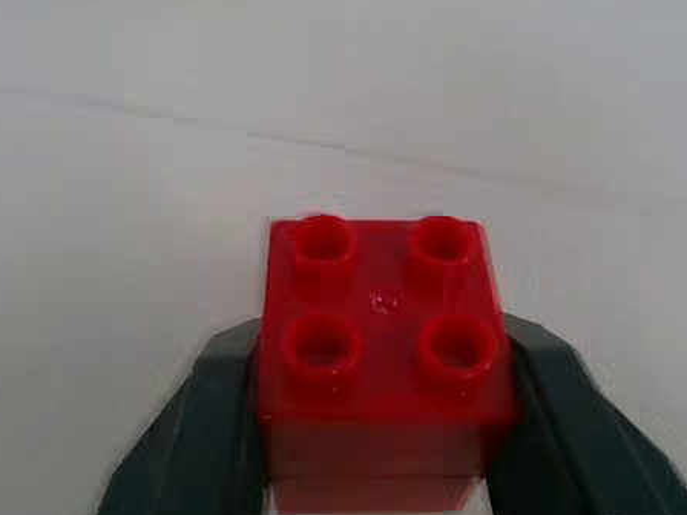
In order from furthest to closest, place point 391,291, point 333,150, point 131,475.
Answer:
point 333,150, point 391,291, point 131,475

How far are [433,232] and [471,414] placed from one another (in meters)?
0.026

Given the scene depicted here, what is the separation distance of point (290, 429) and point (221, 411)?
10 millimetres

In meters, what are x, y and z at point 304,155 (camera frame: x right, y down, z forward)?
(-0.012, -0.030, 0.183)

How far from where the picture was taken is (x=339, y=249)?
83mm

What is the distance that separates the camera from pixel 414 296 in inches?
3.10

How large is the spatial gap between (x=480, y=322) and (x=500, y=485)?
2.1cm

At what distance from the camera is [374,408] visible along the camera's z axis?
68 millimetres

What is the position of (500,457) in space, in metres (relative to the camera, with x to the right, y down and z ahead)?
(0.019, 0.025, 0.074)

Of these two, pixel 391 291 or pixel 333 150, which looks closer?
pixel 391 291

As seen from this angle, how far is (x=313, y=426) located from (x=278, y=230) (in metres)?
0.029

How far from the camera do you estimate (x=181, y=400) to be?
0.214 ft

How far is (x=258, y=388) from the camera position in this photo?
70 millimetres

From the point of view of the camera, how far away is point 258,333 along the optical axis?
3.15 inches

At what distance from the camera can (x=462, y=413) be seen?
0.225 ft

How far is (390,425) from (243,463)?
0.018m

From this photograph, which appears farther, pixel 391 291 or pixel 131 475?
pixel 391 291

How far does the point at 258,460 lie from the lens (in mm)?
69

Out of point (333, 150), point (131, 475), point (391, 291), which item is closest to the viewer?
point (131, 475)

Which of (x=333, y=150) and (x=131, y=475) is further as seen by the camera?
(x=333, y=150)

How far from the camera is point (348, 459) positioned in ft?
0.245

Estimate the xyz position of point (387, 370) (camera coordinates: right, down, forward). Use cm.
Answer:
(0.5, 1.3, 7.1)
